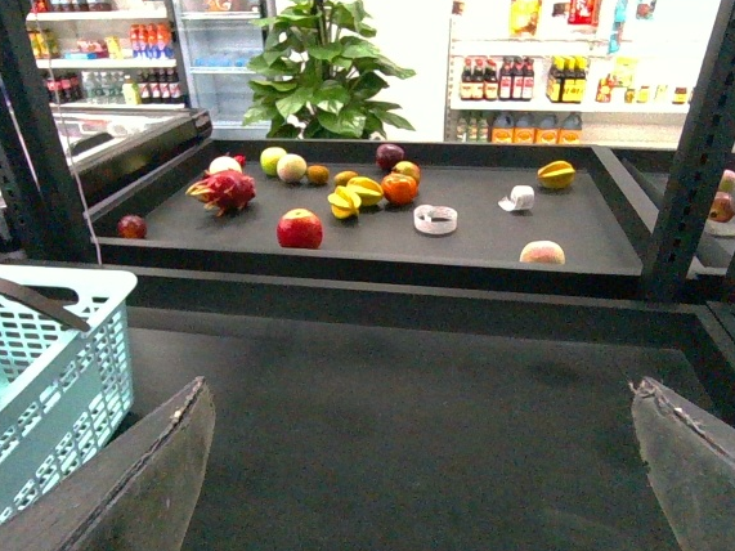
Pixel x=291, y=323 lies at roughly 85.5 cm from the camera.
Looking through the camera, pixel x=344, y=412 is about 68.4 cm away.
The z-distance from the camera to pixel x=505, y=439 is 63.7 cm.
